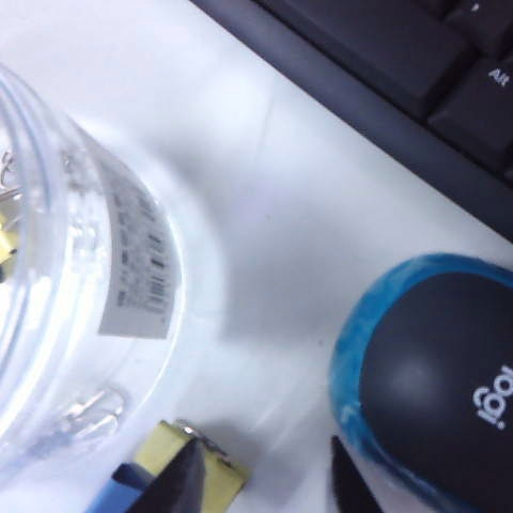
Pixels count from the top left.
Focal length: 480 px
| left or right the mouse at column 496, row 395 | right |
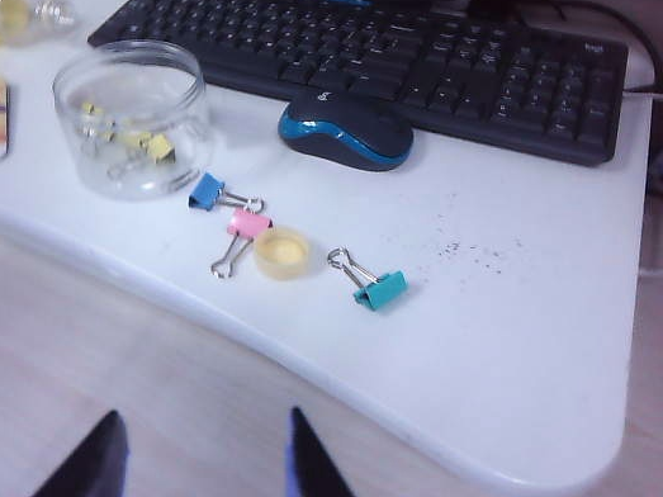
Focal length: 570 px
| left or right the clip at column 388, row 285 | right |
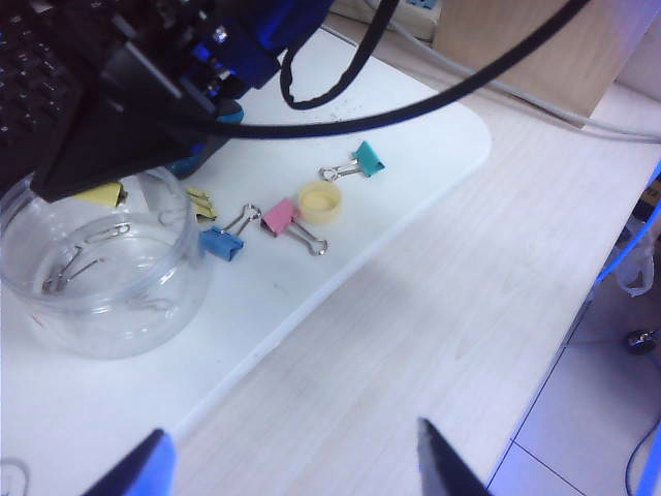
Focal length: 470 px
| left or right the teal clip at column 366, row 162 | right |
